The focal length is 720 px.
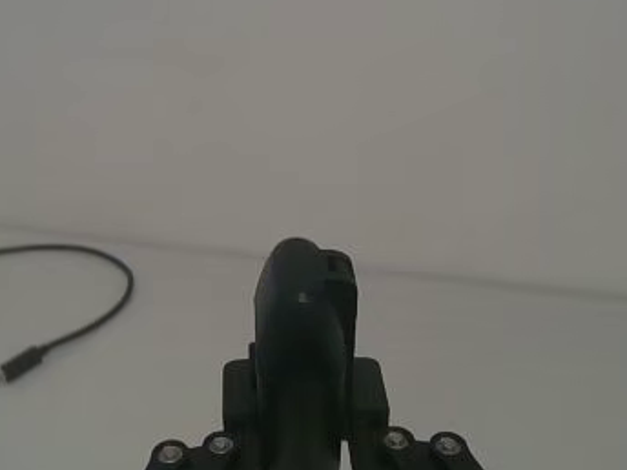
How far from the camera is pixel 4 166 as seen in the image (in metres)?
0.54

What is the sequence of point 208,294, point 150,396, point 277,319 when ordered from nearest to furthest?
point 277,319 < point 150,396 < point 208,294

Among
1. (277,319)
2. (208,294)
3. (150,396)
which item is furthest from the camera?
(208,294)

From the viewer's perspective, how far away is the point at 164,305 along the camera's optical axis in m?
0.45

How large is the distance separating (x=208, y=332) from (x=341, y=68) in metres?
0.20

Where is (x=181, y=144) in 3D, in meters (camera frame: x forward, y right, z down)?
(0.516, -0.096, -0.065)

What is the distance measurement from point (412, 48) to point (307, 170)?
0.11 meters

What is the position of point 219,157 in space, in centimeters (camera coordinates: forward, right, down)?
(51.8, -6.8, -5.6)

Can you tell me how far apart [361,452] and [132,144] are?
41.0 cm

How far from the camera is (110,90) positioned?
1.645 ft

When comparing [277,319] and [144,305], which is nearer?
[277,319]

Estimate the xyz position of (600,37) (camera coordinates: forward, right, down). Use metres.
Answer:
(0.455, 0.178, -0.123)

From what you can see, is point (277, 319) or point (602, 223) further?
point (602, 223)

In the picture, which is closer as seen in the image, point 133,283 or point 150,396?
point 150,396

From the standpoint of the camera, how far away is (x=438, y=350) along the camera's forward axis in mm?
431

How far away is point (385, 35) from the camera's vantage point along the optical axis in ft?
1.53

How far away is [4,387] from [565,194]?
1.250 feet

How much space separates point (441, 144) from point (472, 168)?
0.03 m

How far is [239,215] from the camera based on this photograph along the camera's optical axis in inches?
21.11

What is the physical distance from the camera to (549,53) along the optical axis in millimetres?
463

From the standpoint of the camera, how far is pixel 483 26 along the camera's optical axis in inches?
18.04

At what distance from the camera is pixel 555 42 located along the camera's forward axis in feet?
1.51

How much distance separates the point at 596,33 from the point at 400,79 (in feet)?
0.40
